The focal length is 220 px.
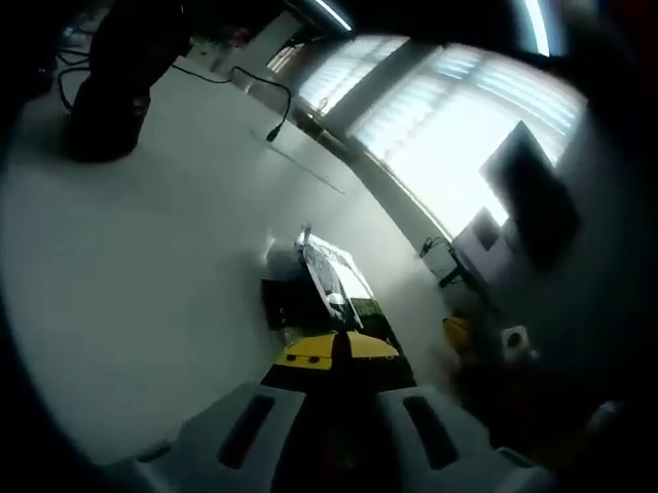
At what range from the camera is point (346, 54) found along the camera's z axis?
110.17 inches

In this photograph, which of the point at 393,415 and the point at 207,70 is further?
the point at 207,70

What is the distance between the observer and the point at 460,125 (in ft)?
4.430

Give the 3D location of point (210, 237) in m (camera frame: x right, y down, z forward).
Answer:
(-0.090, 0.001, 0.139)

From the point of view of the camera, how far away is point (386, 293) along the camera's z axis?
1.007 ft

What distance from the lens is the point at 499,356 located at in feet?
0.709

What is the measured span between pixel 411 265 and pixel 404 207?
3.004ft

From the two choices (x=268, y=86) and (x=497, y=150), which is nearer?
(x=497, y=150)

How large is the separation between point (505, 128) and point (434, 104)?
70.6 cm

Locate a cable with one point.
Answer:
[272, 134]

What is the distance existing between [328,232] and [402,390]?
10.10 inches

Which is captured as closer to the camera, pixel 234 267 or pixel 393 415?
pixel 393 415

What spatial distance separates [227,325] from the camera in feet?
0.344

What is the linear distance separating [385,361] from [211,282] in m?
0.106

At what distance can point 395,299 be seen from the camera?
1.037 feet

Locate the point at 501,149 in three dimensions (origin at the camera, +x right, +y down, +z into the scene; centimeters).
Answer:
(69.2, -36.4, 65.5)

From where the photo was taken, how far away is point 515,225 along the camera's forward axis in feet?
2.463

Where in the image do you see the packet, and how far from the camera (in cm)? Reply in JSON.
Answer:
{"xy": [326, 289], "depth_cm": 15.7}

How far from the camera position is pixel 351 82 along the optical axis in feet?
7.809
